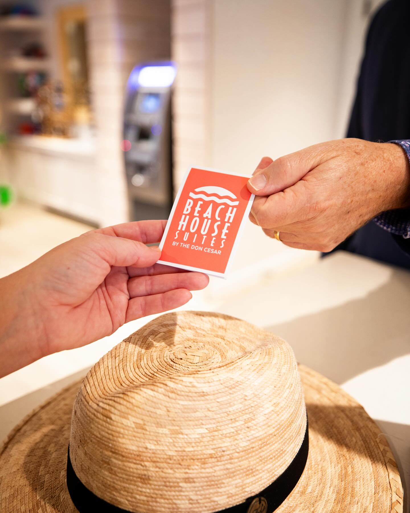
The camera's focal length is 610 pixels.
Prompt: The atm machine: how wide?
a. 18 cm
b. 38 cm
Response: b

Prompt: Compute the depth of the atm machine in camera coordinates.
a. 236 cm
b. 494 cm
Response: b

